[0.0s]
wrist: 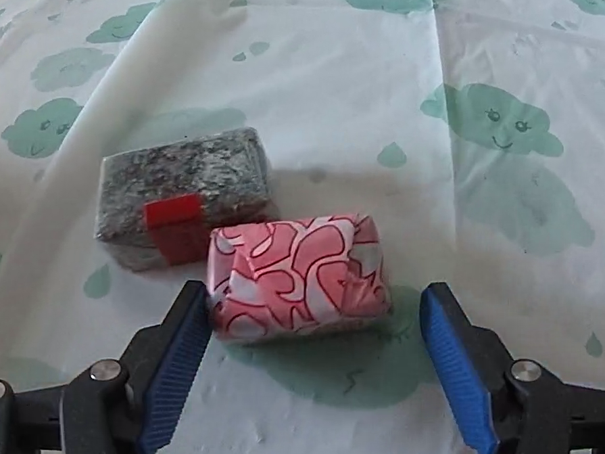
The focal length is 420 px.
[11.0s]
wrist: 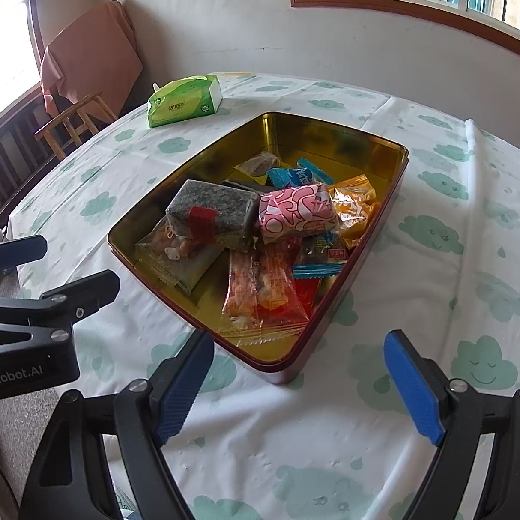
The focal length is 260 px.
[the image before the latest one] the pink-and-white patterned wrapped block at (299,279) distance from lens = 0.11 meters
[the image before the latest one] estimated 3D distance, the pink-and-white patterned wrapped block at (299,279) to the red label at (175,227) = 0.04 meters
